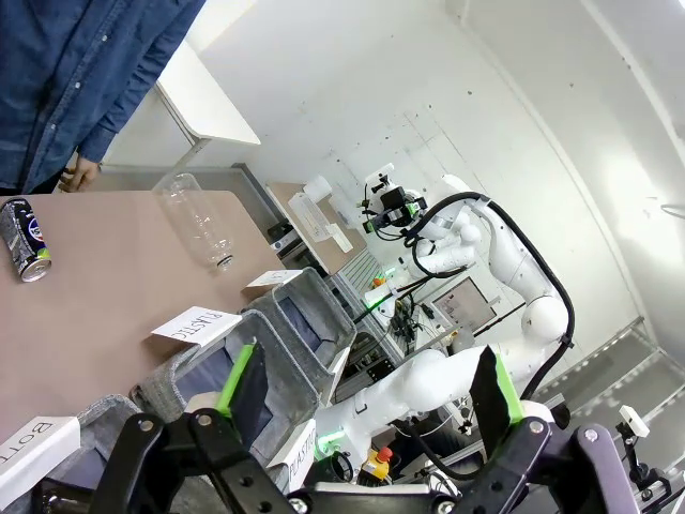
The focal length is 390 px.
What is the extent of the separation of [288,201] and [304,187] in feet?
1.196

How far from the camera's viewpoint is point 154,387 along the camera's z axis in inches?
17.62

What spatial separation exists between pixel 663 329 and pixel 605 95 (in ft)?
6.733

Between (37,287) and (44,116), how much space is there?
261 millimetres

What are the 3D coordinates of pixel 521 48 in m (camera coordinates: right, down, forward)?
(1.314, -1.568, 2.336)

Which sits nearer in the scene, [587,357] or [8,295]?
[8,295]

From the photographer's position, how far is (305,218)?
206.0cm

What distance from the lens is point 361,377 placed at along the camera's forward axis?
2228 mm

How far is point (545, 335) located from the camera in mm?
749

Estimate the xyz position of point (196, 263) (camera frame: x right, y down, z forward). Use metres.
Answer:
(-0.311, 0.003, 0.787)

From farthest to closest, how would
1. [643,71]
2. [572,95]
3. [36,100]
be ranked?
[572,95] > [643,71] > [36,100]

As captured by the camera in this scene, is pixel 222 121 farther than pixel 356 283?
No

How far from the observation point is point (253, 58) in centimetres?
226.2

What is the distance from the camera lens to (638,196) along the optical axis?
206.1 centimetres

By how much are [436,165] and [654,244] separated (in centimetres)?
187.7

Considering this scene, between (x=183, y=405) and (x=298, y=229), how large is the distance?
59.90 inches

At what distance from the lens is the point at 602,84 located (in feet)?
5.795

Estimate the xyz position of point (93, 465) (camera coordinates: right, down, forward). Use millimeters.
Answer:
(-297, 242, 351)

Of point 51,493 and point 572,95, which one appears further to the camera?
point 572,95

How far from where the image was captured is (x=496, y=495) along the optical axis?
6.9 cm

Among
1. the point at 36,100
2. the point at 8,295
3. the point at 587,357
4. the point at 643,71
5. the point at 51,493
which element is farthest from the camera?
the point at 587,357

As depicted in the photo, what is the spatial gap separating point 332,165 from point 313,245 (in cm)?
159.3

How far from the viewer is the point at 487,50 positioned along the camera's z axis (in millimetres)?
2835
